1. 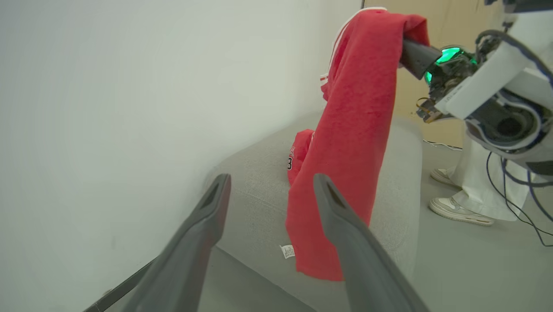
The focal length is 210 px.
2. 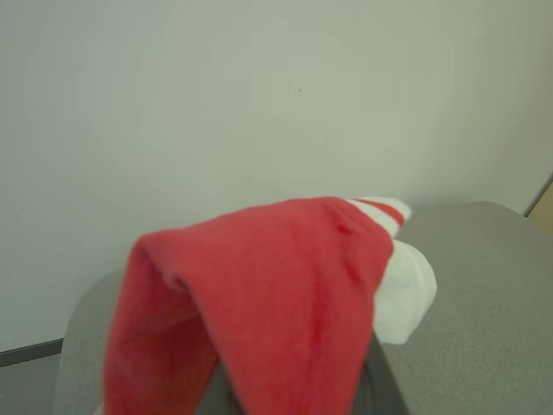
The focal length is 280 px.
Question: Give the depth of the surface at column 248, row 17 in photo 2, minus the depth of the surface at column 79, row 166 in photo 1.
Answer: -6.9 cm

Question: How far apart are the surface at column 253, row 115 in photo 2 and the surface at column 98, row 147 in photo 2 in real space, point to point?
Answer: 22.7 cm

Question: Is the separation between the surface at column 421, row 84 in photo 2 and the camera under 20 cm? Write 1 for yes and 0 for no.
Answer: 0

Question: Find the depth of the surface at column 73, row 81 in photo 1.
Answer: 37.6 cm

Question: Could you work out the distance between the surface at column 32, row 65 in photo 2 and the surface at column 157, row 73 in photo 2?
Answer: 13.5 cm

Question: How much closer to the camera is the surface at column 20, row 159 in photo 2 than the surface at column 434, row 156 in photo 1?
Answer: 108.1 cm

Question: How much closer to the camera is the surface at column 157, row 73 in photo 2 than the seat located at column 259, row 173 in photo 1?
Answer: 18.8 cm

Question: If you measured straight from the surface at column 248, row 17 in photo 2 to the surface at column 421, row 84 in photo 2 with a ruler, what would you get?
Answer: 32.0 cm

